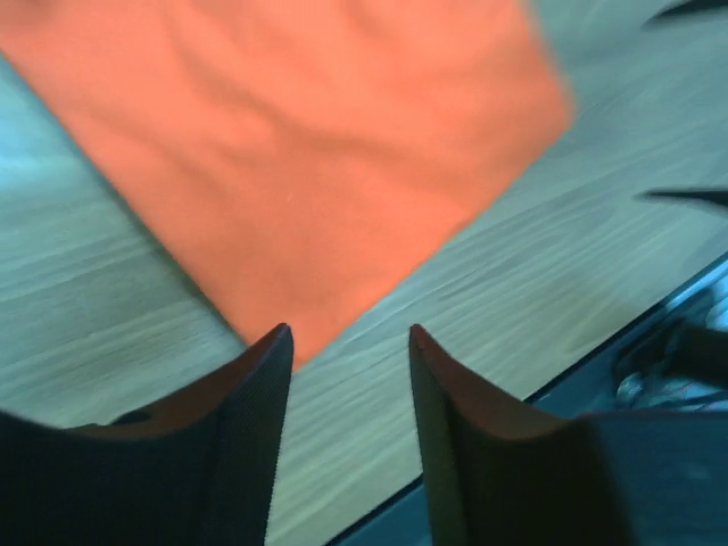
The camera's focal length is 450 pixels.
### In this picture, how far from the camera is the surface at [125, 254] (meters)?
About 0.183 m from the camera.

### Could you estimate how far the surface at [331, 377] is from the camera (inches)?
Somewhere near 9.7 in.

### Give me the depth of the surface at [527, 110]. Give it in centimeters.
Its depth is about 29.7 cm.

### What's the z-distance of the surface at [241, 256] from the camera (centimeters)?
20.8 cm.

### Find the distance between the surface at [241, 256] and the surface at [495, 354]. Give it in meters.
Best guess: 0.197 m.

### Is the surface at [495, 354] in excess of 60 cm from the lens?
no

